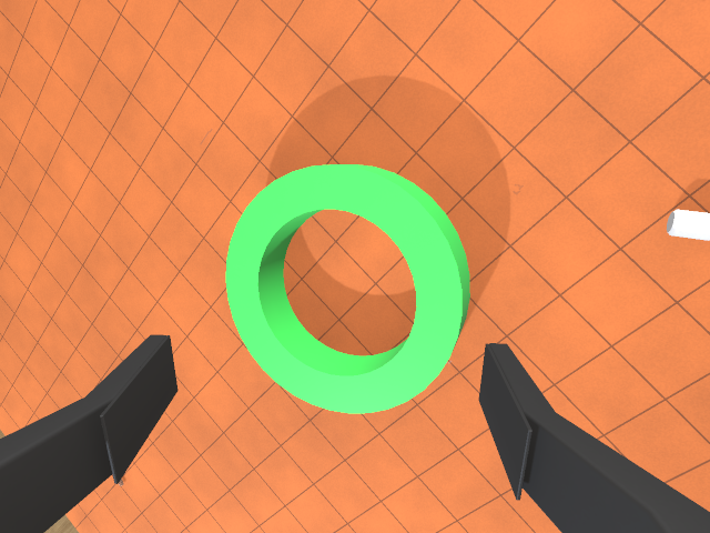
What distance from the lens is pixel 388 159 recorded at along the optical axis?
0.669ft

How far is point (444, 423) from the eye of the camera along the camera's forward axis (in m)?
0.221

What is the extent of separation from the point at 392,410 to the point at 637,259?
0.418 feet

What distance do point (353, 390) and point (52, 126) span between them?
0.795 feet

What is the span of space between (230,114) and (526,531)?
247 millimetres

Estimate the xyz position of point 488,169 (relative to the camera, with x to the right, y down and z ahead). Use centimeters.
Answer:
(5.5, -4.0, 19.0)

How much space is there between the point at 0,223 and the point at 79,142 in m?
0.102

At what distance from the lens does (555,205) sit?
184mm

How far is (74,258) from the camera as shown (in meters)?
0.291

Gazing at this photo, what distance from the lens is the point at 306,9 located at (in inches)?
7.99

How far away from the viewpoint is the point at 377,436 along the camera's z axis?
23.6cm

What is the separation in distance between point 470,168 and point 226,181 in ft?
0.406

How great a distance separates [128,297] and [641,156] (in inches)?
10.89

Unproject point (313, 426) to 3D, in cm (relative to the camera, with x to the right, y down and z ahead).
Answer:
(-2.3, 8.8, 24.9)

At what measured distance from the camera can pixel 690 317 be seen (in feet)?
0.576

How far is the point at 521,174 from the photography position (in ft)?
0.610

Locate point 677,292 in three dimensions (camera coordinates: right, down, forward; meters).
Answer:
(0.121, 0.010, 0.175)

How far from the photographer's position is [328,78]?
8.11 inches
